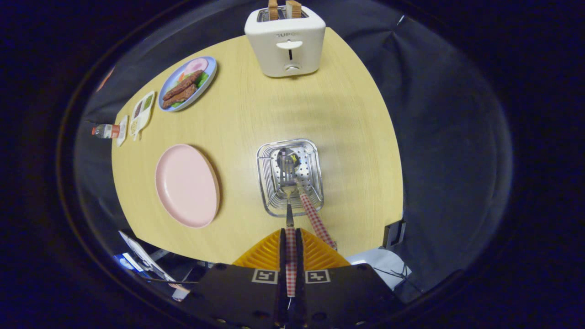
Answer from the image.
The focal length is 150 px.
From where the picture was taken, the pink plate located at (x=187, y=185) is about 27 cm away.
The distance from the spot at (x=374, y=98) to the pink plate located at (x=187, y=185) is 50 cm.
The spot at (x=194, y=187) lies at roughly 27 cm from the camera.
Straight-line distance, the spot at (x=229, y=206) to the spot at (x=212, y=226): 8 cm.
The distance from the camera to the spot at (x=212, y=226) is 28 cm.
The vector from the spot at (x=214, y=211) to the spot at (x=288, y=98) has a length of 31 cm.
